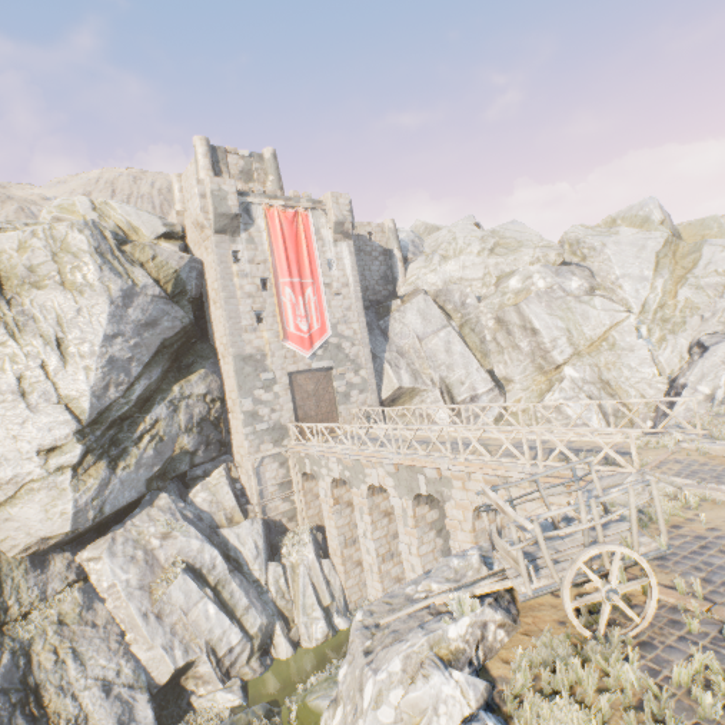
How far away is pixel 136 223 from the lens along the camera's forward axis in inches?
1011

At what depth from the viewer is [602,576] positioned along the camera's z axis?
5924mm

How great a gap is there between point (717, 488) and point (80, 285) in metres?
24.2

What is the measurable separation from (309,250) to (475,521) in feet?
60.1

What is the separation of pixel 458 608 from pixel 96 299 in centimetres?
2104

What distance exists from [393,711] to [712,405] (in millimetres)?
21839

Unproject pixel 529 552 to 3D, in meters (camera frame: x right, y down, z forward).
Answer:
(2.48, 2.80, 6.76)

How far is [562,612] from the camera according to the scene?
6.45 meters

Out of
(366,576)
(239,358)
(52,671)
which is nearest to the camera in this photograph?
(52,671)

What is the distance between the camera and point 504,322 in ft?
107

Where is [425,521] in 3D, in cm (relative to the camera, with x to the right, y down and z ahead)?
(252, 628, 1831)

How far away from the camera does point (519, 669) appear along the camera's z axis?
5451mm

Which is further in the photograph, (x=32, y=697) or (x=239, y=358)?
(x=239, y=358)

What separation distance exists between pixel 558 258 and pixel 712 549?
1212 inches

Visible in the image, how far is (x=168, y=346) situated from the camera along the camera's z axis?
78.4 ft

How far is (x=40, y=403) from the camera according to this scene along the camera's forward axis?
1908cm

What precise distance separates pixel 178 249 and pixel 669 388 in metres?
29.4

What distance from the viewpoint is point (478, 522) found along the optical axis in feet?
51.7

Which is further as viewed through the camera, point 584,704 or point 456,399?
point 456,399

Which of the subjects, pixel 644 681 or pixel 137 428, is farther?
pixel 137 428

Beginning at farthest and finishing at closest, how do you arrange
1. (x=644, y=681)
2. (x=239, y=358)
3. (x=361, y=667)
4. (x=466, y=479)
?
(x=239, y=358), (x=466, y=479), (x=361, y=667), (x=644, y=681)

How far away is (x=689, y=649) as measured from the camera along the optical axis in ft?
17.4

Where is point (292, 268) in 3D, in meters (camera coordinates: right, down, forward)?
(-4.04, -5.52, 26.55)
